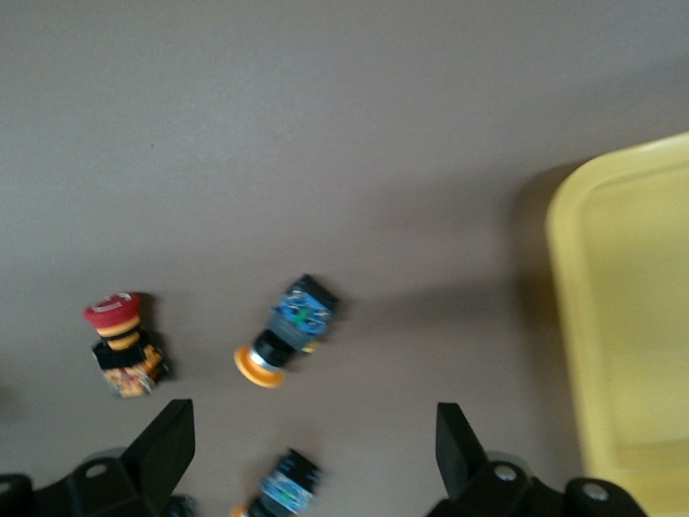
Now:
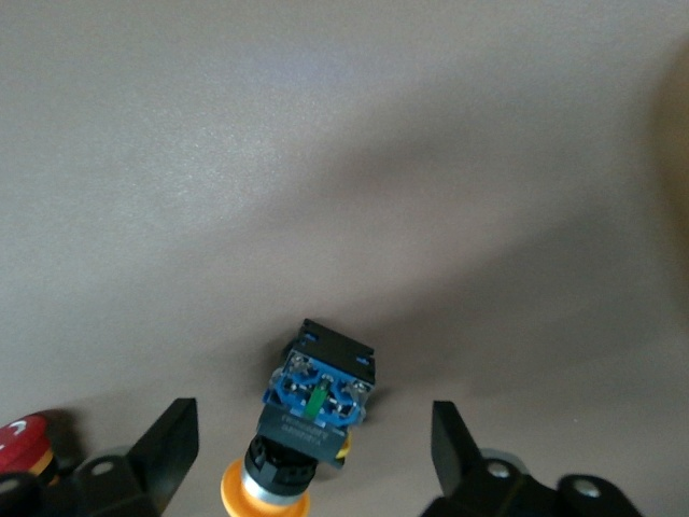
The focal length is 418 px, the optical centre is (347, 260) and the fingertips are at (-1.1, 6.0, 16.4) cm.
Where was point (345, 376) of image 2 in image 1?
[319, 306]
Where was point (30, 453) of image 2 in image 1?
[132, 313]
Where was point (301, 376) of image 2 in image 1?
[296, 301]
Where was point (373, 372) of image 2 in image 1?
[334, 308]
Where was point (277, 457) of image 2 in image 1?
[273, 342]
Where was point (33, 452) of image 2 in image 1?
[133, 313]
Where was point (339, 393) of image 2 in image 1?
[314, 315]
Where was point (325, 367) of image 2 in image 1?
[310, 299]
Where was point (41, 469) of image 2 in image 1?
[132, 326]
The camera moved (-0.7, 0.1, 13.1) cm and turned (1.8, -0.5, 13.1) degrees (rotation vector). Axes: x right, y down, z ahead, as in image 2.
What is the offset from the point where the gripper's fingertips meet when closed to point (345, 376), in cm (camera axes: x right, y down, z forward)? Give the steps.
Same point in image 1: (319, 306)
Lens distortion: small
With the camera's turn undone = (319, 306) rotated by (-1.8, 0.5, -13.1) degrees = (335, 324)
Shift in y = 324 - 376 = -52 px
Pixels from centre = 324 - 260 = 64 px
Depth = (focal length * move down - pixels from centre * move ahead) / shift = (418 * 0.1 - 64 * 13.1) / (-52) = (41.8 - 838.4) / (-52) = -796.6 / (-52) = 15.3 cm
Right of the camera = (x - centre x) * depth / focal length = (345 - 347) * 15.3 / 418 = -0.1 cm
Down from the camera = (y - centre y) * depth / focal length = (376 - 260) * 15.3 / 418 = 4.2 cm
Offset = (right, down, depth) - fingertips = (-0.1, 4.2, 15.3) - (-1.1, 6.0, 16.4) = (1.0, -1.8, -1.1) cm
Is that point where the fingertips would close? no
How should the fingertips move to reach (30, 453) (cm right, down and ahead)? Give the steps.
Same point in image 1: (132, 313)
Lens distortion: small
With the camera's turn undone = (132, 313) rotated by (-1.8, 0.5, -13.1) degrees = (154, 373)
Shift in x = 154 - 30 = 124 px
Pixels from centre = 154 - 347 = -193 px
Depth = (focal length * move right - pixels from centre * move ahead) / shift = (418 * (-0.7) - (-193) * 13.1) / 124 = (-292.6 - (-2528.3)) / 124 = 2235.7 / 124 = 18.0 cm
Right of the camera: about -13.8 cm
Down from the camera: about 8.5 cm
Offset = (right, down, depth) - fingertips = (-13.8, 8.5, 18.0) - (-1.1, 6.0, 16.4) = (-12.7, 2.5, 1.6) cm
Is that point where the fingertips would close? no
